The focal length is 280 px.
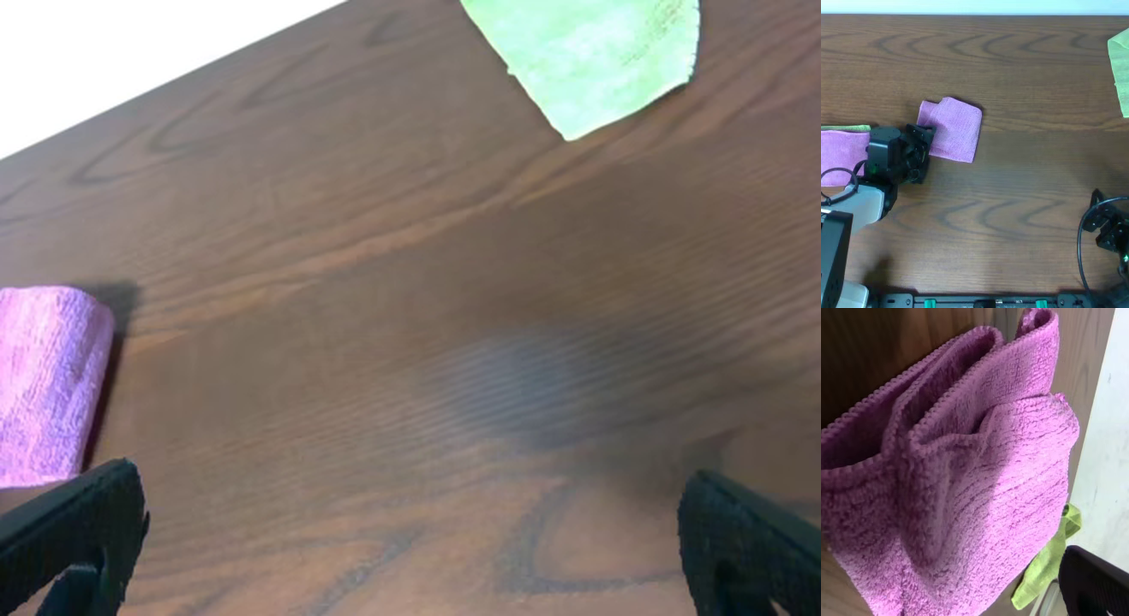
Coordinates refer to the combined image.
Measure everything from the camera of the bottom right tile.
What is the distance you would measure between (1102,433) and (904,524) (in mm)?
560

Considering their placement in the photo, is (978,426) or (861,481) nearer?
(861,481)

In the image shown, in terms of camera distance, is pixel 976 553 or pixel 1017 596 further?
pixel 1017 596

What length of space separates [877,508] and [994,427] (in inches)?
2.29

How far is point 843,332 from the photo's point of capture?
0.245ft

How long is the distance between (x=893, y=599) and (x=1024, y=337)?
0.122 meters

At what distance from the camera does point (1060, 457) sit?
0.172 metres

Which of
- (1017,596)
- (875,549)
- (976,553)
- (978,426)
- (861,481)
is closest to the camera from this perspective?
(861,481)

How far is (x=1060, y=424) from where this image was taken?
15.1 cm

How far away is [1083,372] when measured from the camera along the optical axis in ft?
1.163

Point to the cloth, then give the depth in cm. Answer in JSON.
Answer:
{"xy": [953, 479], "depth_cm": 9.4}

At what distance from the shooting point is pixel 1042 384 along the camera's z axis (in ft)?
0.444

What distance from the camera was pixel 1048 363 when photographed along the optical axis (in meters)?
0.131

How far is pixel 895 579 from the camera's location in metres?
0.109

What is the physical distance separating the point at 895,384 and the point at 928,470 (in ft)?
0.124

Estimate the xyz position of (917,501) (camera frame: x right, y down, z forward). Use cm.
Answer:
(-1.6, 1.1, 7.6)

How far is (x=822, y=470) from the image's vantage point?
0.208 feet

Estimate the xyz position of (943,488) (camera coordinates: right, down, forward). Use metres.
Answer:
(-0.010, 0.008, 0.083)
